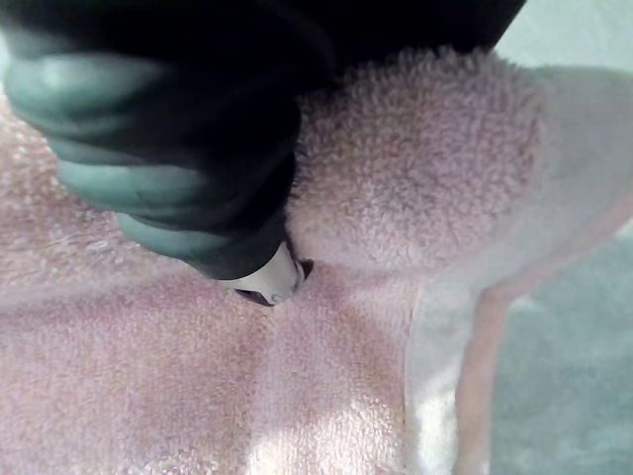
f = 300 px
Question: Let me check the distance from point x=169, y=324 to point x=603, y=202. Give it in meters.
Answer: That's roughly 0.205 m.

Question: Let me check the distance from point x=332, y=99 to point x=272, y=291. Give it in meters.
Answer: That's roughly 0.054 m.

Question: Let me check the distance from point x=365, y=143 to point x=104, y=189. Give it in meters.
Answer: That's roughly 0.059 m.

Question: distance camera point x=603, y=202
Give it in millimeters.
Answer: It's about 145 mm away.

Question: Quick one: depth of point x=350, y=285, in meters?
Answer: The depth is 0.122 m.

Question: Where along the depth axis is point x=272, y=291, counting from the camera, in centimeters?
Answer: About 8.9 cm from the camera.

